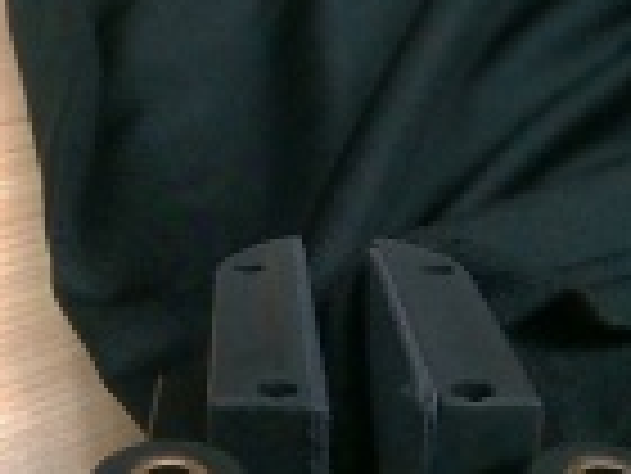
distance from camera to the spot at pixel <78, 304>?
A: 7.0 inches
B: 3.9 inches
A
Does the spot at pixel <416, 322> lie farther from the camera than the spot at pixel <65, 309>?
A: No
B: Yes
A
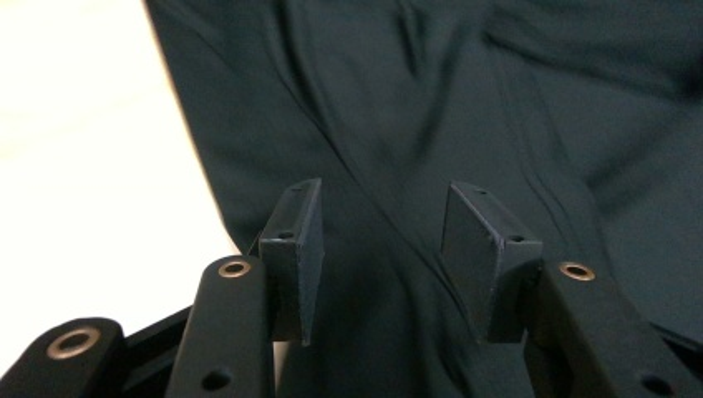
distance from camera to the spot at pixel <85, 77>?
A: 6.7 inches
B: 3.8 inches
A
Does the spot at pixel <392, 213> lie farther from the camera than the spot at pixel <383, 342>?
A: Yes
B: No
A
